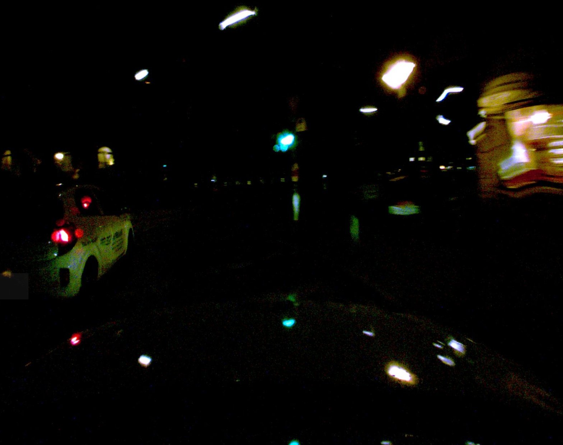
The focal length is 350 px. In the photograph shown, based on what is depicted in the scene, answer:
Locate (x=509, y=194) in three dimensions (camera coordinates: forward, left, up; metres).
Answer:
(8.63, -5.36, 0.69)

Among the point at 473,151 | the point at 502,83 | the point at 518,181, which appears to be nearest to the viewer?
the point at 502,83

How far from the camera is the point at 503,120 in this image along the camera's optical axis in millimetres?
8588

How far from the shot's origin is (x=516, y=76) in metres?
7.14

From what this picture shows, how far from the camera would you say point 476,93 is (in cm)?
889

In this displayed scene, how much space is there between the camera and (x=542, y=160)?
26.5 ft

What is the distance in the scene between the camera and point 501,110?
7.26 meters

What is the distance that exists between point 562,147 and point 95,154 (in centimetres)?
3343

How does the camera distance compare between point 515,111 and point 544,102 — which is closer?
point 544,102

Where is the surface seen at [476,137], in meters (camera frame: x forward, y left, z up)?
(9.17, -5.02, 2.20)

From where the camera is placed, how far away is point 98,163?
31.2m

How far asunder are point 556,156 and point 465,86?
2639 millimetres

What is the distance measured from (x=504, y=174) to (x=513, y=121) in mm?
1279

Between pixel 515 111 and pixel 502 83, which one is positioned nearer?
pixel 502 83

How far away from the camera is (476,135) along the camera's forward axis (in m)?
9.17

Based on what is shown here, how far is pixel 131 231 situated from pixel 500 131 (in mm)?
8721

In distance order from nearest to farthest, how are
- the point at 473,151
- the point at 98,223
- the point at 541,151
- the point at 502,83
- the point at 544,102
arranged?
the point at 98,223, the point at 544,102, the point at 502,83, the point at 541,151, the point at 473,151

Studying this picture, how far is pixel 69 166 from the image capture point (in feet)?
103

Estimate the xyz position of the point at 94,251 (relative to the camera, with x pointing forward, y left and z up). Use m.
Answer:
(4.12, 2.24, -0.34)

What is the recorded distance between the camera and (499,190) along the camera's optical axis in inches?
347

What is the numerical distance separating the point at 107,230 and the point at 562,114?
29.7 feet

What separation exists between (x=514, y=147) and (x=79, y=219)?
11.0 metres

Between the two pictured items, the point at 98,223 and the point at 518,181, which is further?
the point at 518,181
